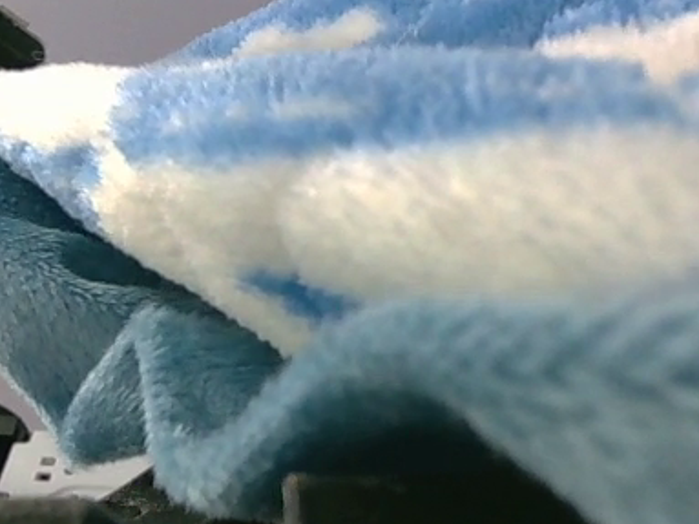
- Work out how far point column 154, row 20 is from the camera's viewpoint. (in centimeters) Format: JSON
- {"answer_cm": 60.4}
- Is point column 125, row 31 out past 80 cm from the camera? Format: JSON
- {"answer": false}
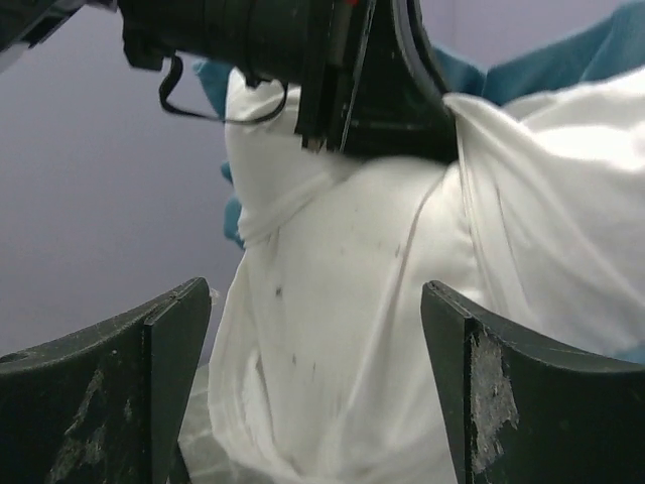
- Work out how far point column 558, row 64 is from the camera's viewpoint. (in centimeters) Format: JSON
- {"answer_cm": 20.1}
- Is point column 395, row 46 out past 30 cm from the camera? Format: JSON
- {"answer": false}
